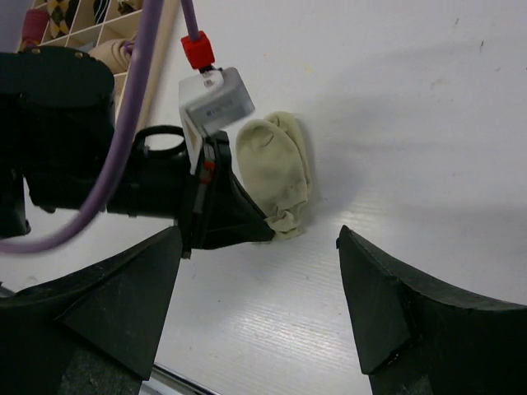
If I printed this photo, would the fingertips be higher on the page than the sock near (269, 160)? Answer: no
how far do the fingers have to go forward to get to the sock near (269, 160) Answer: 17.9 centimeters
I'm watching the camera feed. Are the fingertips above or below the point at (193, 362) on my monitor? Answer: above
